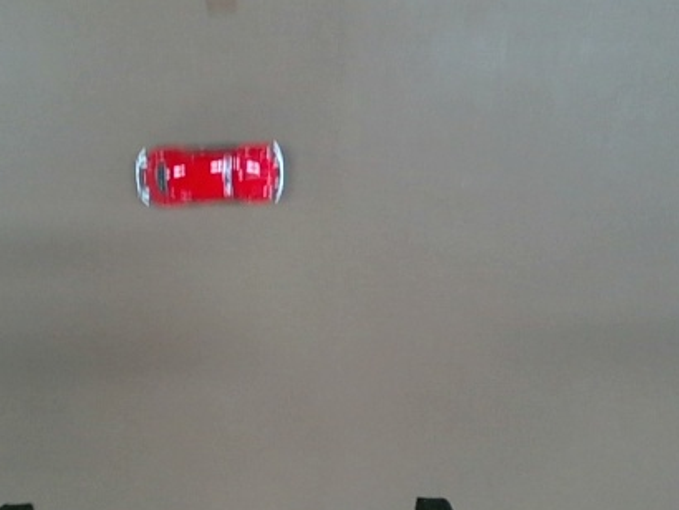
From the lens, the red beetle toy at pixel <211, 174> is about 499 millimetres away.
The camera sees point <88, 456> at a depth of 559 millimetres.
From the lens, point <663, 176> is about 554 millimetres away.
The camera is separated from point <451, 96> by 522 millimetres.
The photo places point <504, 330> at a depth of 571 millimetres.
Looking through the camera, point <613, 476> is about 614 millimetres away.
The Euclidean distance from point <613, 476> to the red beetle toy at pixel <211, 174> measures 457 millimetres.
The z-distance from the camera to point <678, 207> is 561 millimetres.
